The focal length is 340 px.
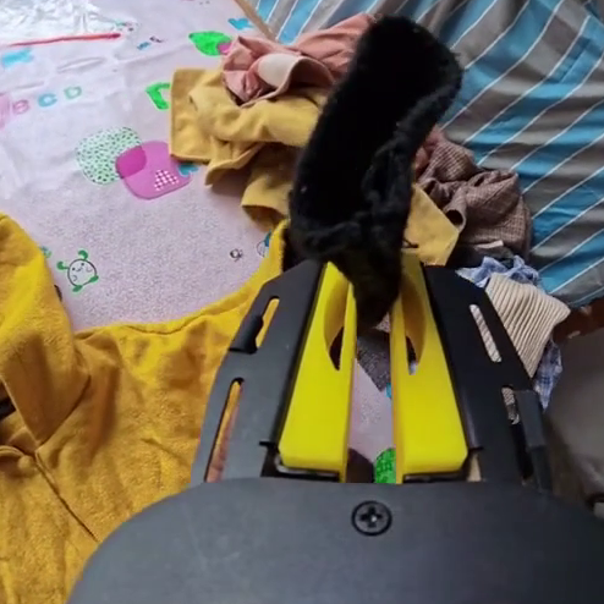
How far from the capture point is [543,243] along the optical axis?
2.653ft

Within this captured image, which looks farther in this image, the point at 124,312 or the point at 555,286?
the point at 555,286

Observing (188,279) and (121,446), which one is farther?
(188,279)

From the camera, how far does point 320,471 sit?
67mm

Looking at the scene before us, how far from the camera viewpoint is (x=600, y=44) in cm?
43.9

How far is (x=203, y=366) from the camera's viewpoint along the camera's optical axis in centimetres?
52.1

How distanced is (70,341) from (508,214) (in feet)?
3.135

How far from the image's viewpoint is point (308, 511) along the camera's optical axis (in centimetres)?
5.3

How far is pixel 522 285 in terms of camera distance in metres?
0.604

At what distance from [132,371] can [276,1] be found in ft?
3.586

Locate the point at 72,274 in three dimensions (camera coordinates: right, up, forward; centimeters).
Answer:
(-39.6, 3.5, 52.9)

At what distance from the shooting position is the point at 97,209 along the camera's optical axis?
580mm

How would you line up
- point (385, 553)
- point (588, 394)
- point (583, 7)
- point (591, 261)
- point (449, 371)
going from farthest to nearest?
point (588, 394)
point (591, 261)
point (583, 7)
point (449, 371)
point (385, 553)

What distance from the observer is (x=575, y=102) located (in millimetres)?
556

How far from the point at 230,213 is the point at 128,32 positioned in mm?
670

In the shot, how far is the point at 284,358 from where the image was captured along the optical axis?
0.277 feet

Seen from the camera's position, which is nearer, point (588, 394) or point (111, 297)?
point (111, 297)

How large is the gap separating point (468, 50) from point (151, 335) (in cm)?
95.5

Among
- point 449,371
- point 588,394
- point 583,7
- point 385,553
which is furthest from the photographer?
point 588,394

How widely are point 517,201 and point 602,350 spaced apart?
1294mm

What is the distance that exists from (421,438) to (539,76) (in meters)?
0.935

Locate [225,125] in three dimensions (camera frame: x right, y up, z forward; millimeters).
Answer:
(-165, 347, 631)

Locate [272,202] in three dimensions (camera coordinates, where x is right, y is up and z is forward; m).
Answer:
(-0.063, 0.195, 0.667)
